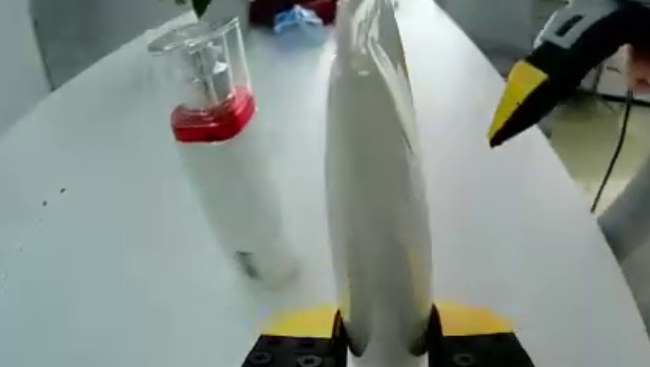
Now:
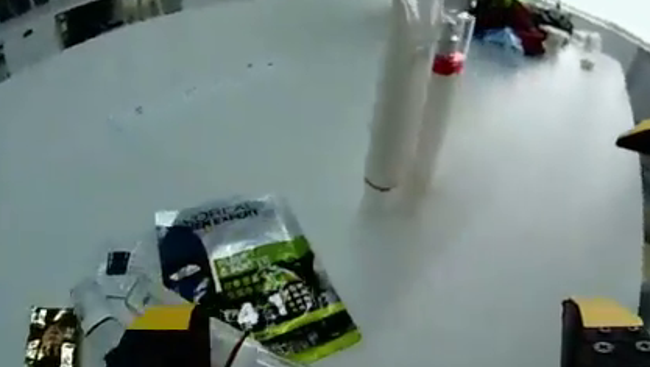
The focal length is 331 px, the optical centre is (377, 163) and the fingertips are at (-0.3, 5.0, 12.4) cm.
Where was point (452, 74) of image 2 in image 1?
[245, 124]
